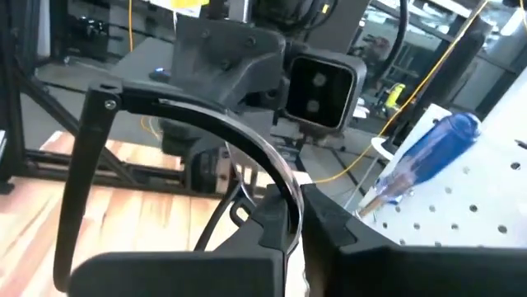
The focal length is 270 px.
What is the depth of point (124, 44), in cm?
290.5
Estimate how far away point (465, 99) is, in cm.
445.1
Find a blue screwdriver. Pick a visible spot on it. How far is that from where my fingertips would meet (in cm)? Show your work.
Where the fingertips would meet: at (294, 194), depth ≈ 10.9 cm
Blue screwdriver: at (428, 157), depth ≈ 21.0 cm
Ahead = object depth - fingertip depth = 21.0 - 10.9 = 10.1 cm
Right of the fingertips ≈ 11.6 cm
Down from the fingertips ≈ -1.2 cm
Distance = √(ahead² + right² + down²) = √(10.1² + 11.6² + (-1.2)²) = 15.4 cm
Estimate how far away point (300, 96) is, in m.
0.18
